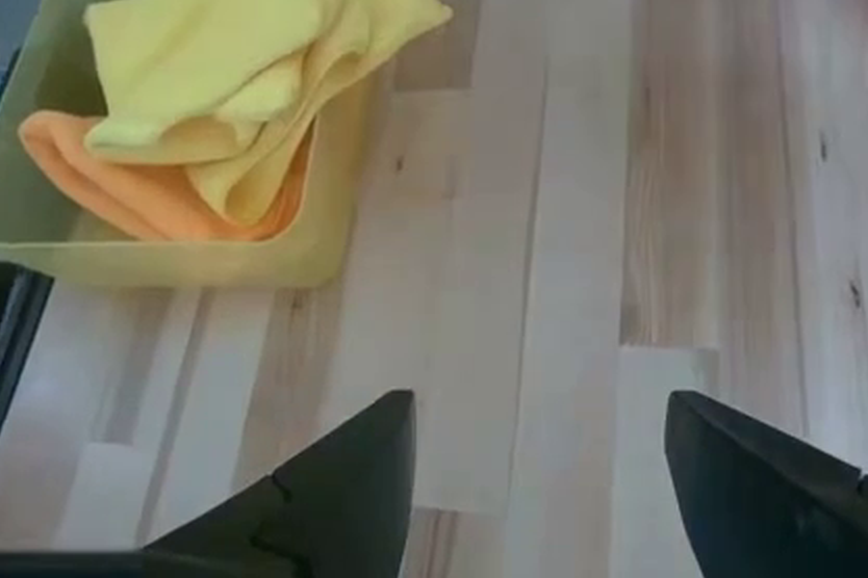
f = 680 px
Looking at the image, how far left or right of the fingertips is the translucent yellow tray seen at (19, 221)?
25.4 cm to the left.

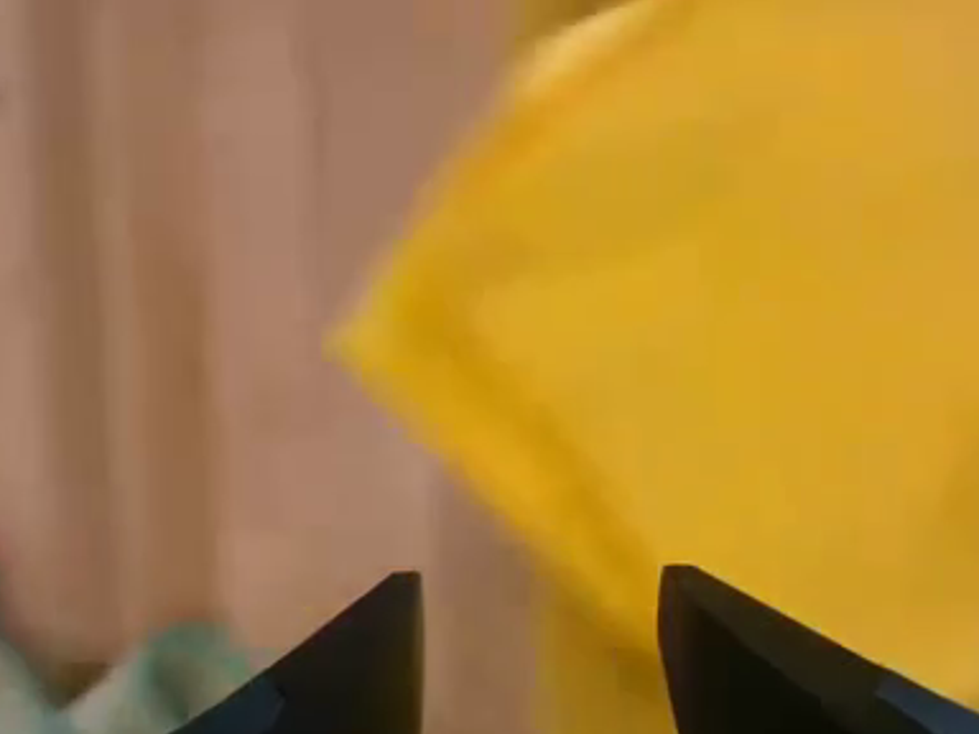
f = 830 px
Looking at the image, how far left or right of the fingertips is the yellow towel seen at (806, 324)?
7.2 cm to the right.

